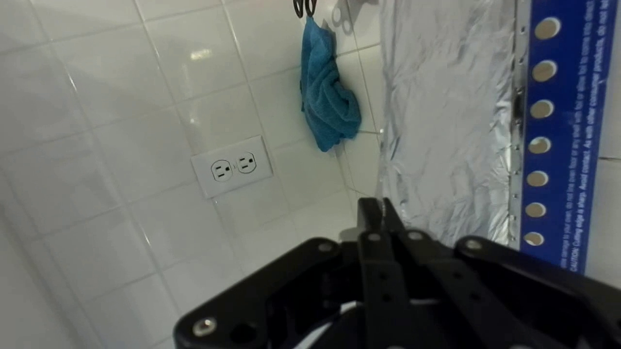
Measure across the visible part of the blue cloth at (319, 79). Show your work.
Real span ≈ 16.3 cm
Endpoints: (303, 36), (342, 138)
Apparent span = √((342 − 303)² + (138 − 36)²) = 109 px
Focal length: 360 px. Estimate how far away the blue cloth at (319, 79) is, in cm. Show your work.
Distance = focal length × real span ÷ apparent span = 360 × 16.3 ÷ 109 = 53.8 cm
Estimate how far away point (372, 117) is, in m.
0.49
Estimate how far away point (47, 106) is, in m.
0.46
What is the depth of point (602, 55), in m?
0.21
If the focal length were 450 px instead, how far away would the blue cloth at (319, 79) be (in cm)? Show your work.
Distance = focal length × real span ÷ apparent span = 450 × 16.3 ÷ 109 = 67.3 cm
